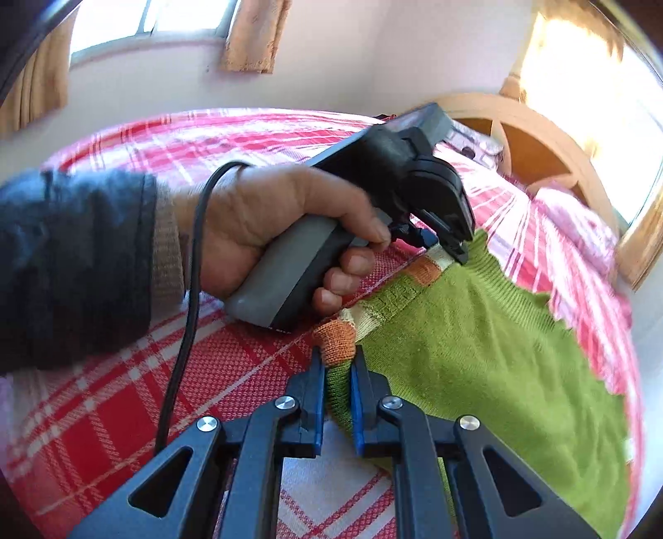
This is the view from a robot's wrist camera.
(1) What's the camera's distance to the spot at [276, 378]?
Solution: Roughly 127 mm.
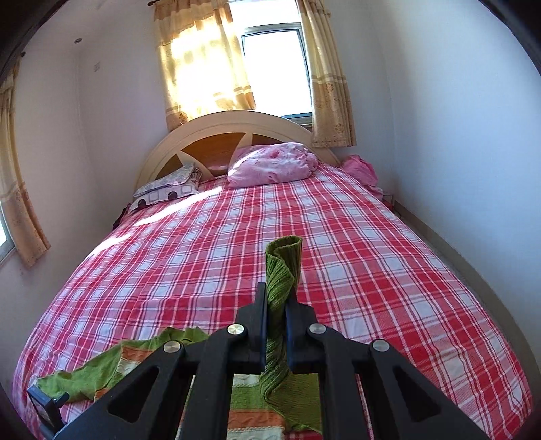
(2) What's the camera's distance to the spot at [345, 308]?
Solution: Roughly 401 mm.
